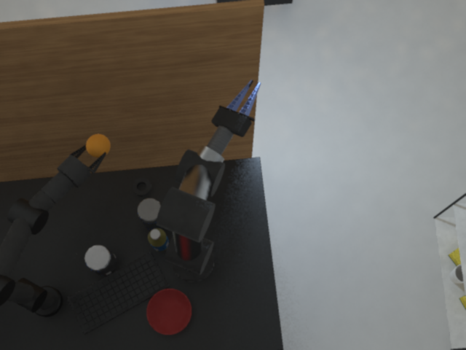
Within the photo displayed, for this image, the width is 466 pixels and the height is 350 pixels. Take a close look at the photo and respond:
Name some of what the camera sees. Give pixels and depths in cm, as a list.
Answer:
- bottle (158, 240): 180.0 cm
- jar (149, 213): 180.2 cm

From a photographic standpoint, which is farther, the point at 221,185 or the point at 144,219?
the point at 221,185

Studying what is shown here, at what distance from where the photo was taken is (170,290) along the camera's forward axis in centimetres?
184.3

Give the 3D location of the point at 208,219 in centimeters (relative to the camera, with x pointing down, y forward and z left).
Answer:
(10.9, 144.5, 6.0)

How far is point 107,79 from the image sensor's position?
179.9 cm

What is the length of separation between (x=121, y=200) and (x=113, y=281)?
273 mm

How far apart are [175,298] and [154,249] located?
0.172 m

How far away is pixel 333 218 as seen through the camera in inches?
104.49

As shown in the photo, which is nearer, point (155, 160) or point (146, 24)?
point (146, 24)

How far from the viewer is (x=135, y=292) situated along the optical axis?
6.092ft

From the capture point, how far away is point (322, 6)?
3.002 m

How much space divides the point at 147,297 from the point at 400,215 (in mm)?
1326

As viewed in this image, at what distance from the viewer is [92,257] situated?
180.2 cm

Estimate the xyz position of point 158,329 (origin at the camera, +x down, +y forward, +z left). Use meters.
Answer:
(0.480, 1.808, 0.232)

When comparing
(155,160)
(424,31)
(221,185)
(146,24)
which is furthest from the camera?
(424,31)

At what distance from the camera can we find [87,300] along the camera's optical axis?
1.846m

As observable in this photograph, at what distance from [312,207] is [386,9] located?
1131 mm

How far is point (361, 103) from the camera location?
283.3cm
